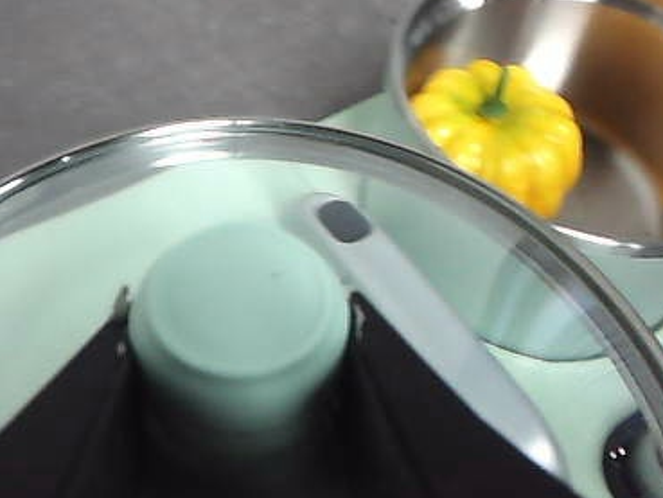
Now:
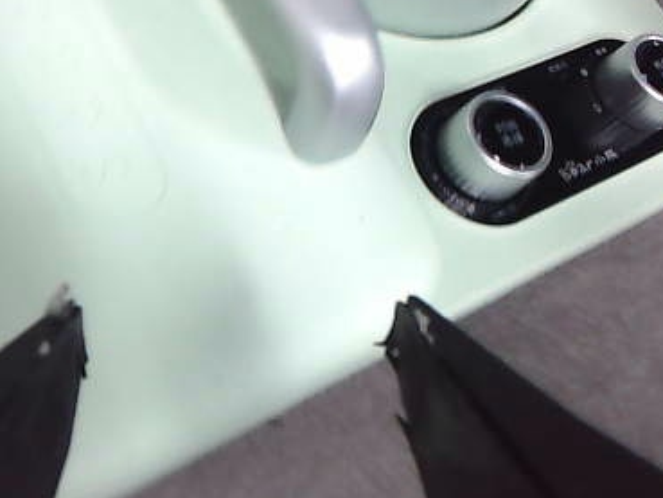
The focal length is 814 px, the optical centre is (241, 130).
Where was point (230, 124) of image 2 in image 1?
out of view
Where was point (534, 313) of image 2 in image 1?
out of view
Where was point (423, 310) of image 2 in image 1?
on the gripper
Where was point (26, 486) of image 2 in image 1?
on the gripper
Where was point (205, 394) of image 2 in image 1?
out of view
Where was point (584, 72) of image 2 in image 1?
out of view
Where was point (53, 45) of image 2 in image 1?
hidden
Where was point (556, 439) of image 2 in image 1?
on the gripper
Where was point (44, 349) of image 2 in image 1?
on the gripper
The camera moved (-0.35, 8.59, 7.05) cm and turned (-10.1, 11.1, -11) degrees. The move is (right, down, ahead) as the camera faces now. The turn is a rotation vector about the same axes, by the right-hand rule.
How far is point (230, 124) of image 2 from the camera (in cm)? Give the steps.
In image 1: out of view, so can't triangulate
Depth ≈ 22.8 cm
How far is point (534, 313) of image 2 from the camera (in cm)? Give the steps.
In image 1: out of view, so can't triangulate
Depth ≈ 33.3 cm
